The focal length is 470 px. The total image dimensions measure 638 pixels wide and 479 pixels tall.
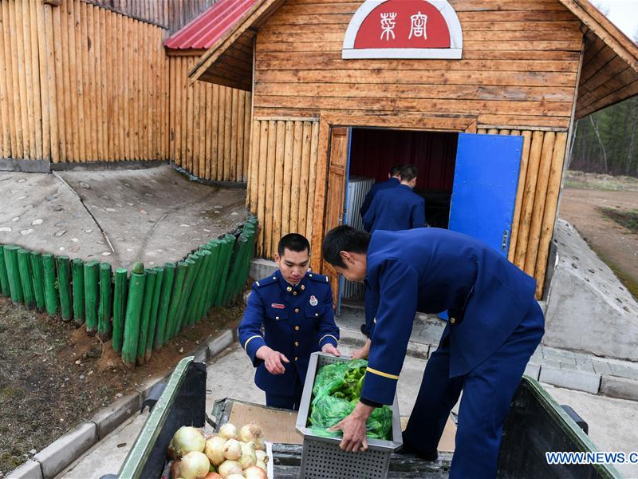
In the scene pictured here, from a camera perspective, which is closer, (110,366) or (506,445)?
(506,445)

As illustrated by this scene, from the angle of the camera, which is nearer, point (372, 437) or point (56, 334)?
point (372, 437)

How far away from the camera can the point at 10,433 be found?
3896mm

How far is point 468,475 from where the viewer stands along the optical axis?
100 inches

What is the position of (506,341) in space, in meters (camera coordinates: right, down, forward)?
(1.04, 0.56, 2.63)

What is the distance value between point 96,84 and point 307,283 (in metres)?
7.09

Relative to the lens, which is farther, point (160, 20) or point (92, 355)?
point (160, 20)

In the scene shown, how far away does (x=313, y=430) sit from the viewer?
7.41 feet

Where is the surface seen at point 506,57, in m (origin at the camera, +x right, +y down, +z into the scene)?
(2.34, -2.26, 5.91)

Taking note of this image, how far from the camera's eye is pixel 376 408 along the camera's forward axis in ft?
8.08

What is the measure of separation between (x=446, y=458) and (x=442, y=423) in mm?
242

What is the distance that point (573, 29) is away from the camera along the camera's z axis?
560 centimetres

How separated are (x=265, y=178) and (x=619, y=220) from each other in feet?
50.9

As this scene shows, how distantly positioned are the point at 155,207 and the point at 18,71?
3.08 metres

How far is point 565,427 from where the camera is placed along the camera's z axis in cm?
222

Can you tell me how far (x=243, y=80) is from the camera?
8.35m

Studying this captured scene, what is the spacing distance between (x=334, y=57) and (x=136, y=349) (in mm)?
4592

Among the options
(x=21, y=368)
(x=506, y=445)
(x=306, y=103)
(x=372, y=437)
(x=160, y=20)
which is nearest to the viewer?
(x=372, y=437)

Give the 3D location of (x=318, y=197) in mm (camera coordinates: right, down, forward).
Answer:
(-8, -605, 6805)

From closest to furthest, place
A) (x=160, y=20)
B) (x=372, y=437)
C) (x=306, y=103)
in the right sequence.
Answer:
1. (x=372, y=437)
2. (x=306, y=103)
3. (x=160, y=20)

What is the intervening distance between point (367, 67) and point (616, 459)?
17.3 feet

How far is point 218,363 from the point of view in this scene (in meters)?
5.71

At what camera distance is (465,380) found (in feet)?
8.91
